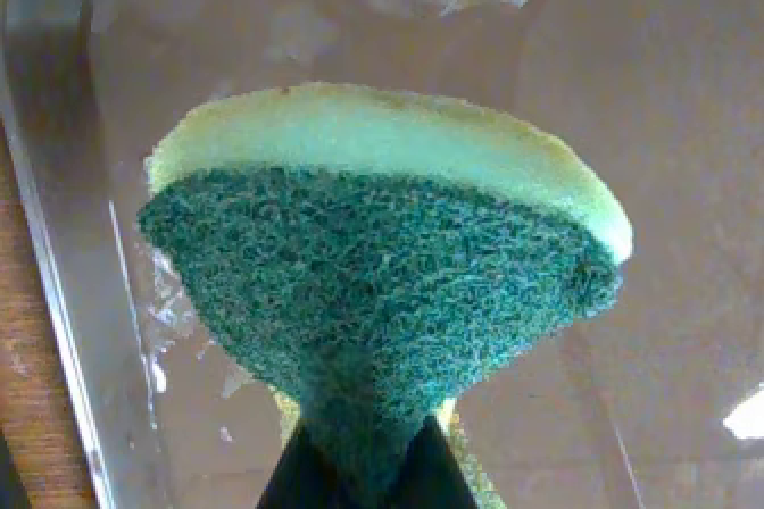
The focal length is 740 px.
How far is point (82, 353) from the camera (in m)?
0.18
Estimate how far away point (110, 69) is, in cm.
16.6
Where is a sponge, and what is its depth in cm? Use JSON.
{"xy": [389, 232], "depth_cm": 7.4}
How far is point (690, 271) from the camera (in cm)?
18.0
